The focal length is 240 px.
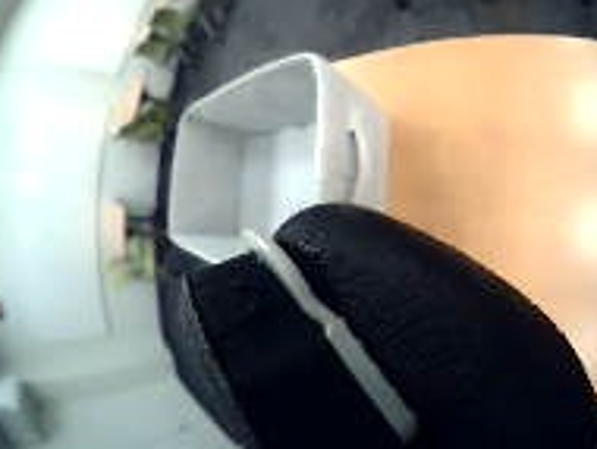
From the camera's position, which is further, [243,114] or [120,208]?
[120,208]

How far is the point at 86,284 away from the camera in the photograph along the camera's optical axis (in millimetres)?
1966

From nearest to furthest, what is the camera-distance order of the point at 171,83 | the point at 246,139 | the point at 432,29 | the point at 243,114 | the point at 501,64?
the point at 501,64, the point at 243,114, the point at 246,139, the point at 432,29, the point at 171,83

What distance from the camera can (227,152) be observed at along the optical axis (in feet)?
1.53

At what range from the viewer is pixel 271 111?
13.40 inches

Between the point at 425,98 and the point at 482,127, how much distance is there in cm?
8.4

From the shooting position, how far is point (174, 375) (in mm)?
2506

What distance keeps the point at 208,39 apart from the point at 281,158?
8.968 ft

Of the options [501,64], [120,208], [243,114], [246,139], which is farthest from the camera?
[120,208]

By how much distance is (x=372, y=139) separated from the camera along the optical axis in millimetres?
269

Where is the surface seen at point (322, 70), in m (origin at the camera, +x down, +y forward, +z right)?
(-0.135, 0.187, 0.021)

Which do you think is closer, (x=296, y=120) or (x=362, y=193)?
(x=362, y=193)

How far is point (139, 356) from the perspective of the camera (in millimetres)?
2332

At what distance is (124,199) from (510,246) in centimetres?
290.9

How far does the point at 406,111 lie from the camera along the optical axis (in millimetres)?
288

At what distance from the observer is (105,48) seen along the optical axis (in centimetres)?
175.9

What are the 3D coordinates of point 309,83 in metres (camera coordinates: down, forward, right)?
(-0.158, 0.244, 0.013)

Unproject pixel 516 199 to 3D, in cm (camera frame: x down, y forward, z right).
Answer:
(-1.8, 21.5, 24.7)

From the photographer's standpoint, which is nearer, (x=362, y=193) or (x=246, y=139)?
(x=362, y=193)

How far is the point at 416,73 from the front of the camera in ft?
0.89

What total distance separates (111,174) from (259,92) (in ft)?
8.66

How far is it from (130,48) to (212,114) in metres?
3.00

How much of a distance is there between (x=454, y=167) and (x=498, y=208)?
0.07 meters
